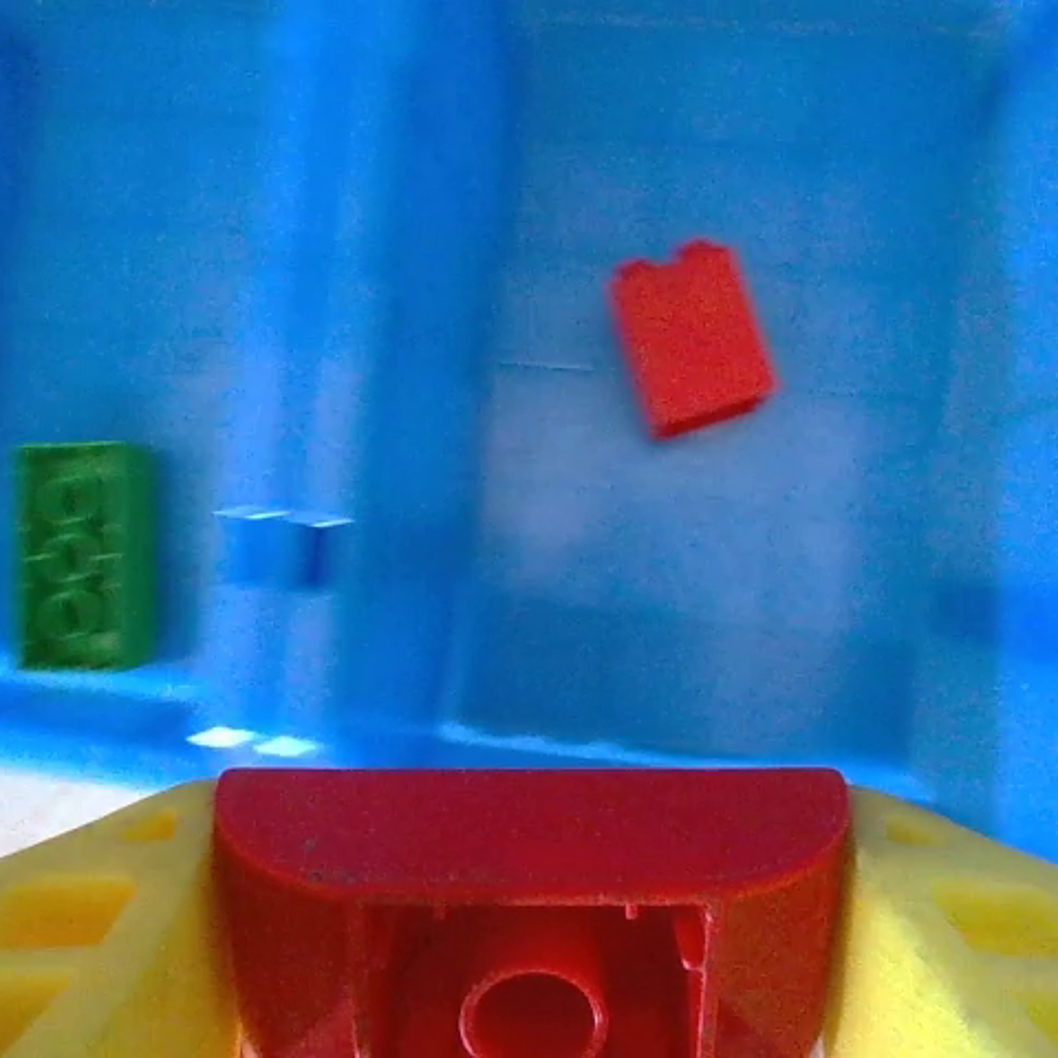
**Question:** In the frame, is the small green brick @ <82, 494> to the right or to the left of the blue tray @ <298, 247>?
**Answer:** left

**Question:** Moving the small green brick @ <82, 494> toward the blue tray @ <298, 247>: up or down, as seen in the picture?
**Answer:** up

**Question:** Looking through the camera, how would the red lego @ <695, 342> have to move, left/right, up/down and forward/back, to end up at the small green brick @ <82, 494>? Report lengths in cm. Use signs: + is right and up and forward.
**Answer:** -16.4, -3.6, 2.9

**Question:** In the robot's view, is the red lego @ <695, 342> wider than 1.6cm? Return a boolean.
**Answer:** true

